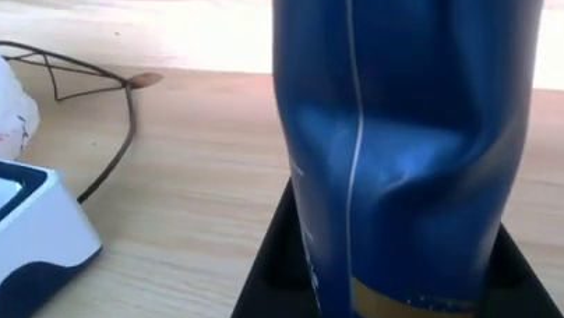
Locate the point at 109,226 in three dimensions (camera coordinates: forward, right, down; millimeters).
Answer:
(352, -127, 51)

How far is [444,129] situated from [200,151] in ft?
1.27

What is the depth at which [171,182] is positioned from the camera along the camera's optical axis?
39.0 cm

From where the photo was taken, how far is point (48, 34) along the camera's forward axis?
2.099 ft

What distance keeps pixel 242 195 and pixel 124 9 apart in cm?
32.7

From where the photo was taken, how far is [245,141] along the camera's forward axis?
0.42 m

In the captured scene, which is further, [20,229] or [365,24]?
[20,229]

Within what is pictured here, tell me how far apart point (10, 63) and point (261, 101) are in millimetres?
403

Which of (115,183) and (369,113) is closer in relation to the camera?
(369,113)

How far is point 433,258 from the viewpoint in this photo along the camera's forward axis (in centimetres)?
5.6

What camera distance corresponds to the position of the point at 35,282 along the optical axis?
283 millimetres

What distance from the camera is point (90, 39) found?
2.017ft

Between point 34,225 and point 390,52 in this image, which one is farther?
point 34,225

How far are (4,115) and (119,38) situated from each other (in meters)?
0.20

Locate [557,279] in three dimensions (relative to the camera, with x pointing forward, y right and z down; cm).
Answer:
(24.0, 15.8, 7.0)

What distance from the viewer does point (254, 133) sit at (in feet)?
1.43

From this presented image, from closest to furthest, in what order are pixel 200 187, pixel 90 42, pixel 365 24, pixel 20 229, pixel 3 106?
pixel 365 24
pixel 20 229
pixel 200 187
pixel 3 106
pixel 90 42

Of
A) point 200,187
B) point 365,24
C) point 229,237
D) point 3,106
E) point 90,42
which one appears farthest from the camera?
point 90,42

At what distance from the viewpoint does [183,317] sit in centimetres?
26.8

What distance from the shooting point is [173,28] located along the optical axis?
0.55m

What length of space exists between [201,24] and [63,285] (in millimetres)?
329

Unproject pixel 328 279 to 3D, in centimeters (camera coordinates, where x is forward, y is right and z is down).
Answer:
(6.3, 0.6, 1.7)

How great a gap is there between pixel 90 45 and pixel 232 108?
25.2 cm
